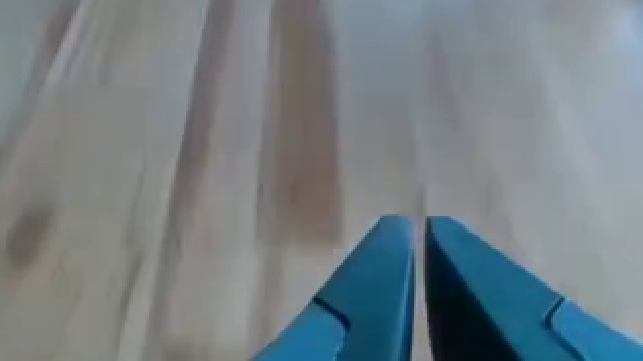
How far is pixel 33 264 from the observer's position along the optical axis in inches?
12.36

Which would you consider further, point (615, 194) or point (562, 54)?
point (562, 54)

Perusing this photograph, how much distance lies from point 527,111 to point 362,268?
32.9cm

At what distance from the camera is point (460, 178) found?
1.156 feet

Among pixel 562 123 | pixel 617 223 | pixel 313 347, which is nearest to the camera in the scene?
pixel 313 347

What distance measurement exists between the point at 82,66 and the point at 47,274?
0.476 ft

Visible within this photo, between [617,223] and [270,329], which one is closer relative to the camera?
[270,329]

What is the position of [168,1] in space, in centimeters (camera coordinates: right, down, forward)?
(-10.4, -12.3, 44.7)

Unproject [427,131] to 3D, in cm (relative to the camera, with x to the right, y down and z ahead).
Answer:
(6.1, -2.8, 37.4)

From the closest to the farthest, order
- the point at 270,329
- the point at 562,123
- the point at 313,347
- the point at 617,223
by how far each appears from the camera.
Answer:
the point at 313,347 → the point at 270,329 → the point at 617,223 → the point at 562,123

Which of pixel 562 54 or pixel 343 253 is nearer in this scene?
pixel 343 253

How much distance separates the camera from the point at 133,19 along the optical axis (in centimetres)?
43.2

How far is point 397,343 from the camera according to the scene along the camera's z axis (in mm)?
66

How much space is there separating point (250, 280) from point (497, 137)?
0.531ft

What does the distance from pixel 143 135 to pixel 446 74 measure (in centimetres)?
18.4

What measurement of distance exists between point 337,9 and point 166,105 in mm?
140

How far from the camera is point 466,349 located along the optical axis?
78 mm

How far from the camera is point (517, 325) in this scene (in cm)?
6.8

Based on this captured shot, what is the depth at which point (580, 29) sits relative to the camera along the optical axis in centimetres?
43.8

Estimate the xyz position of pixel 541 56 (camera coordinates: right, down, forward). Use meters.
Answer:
(0.144, -0.081, 0.420)

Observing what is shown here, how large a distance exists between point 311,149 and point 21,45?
0.20 m

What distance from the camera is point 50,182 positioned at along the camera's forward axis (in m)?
0.34

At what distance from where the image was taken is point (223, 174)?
351 mm
